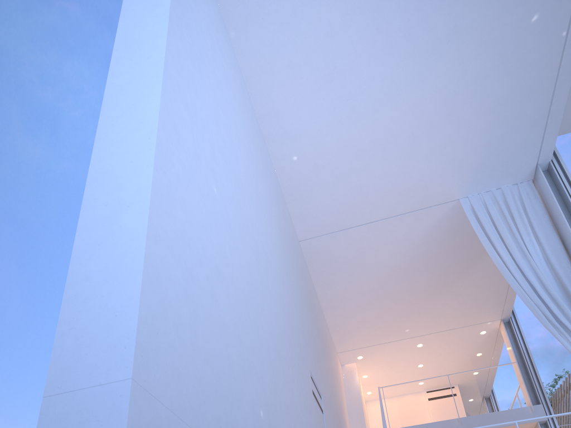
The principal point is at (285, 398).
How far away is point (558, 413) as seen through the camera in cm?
736

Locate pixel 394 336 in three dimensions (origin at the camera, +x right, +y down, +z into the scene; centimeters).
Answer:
(117, -67, 492)

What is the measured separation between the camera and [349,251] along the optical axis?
12.4 feet

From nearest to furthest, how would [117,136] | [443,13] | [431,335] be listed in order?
[117,136], [443,13], [431,335]

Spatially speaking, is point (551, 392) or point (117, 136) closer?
point (117, 136)

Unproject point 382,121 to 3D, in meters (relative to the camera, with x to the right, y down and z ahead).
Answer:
(0.60, -1.71, 2.84)

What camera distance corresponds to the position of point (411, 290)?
427cm

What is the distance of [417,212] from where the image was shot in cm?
348

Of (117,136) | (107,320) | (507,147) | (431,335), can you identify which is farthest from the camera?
(431,335)

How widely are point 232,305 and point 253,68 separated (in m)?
1.80

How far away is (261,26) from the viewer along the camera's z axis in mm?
2357

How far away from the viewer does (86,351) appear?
2.94 feet

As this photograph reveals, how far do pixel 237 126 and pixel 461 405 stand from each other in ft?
15.3

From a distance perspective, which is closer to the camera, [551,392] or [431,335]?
[431,335]

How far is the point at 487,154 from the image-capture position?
3083 mm

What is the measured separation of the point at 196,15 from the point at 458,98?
1708 mm

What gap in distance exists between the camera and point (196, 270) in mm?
1263

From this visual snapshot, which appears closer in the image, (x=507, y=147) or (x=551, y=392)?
(x=507, y=147)

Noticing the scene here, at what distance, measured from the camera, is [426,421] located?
19.4 ft

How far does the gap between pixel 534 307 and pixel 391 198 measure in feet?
4.23

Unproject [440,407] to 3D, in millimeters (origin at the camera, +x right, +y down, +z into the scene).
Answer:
(2002, 113, 5936)

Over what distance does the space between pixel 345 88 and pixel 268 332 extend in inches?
67.0

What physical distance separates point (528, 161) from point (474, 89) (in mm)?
741
